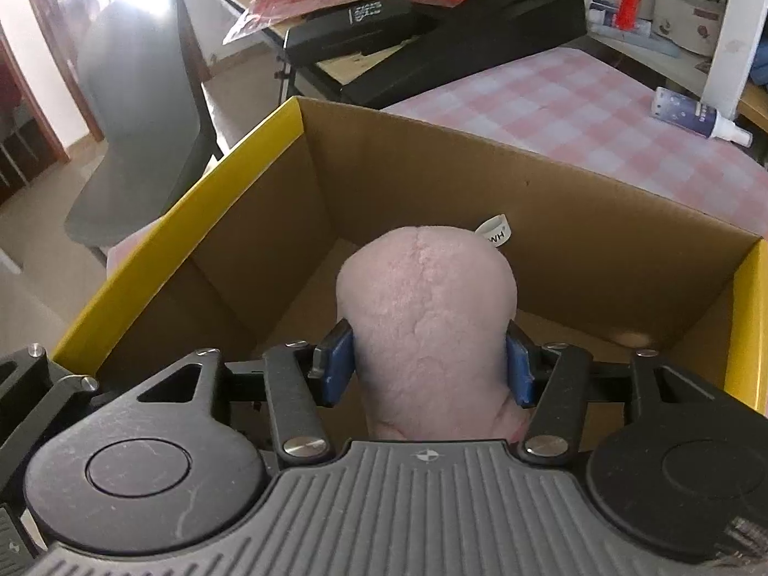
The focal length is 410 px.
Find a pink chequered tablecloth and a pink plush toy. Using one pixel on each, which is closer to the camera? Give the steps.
Pink chequered tablecloth: at (576, 110), depth ≈ 38.1 cm
Pink plush toy: at (425, 293), depth ≈ 12.2 cm
Depths: 12.2 < 38.1
Closer: pink plush toy
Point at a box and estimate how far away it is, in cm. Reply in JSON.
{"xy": [165, 227], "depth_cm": 15.0}
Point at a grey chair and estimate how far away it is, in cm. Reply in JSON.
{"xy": [132, 110], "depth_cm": 86.6}
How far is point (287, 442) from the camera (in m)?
0.06
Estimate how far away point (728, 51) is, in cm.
30.0
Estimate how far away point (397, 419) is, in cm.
11.3
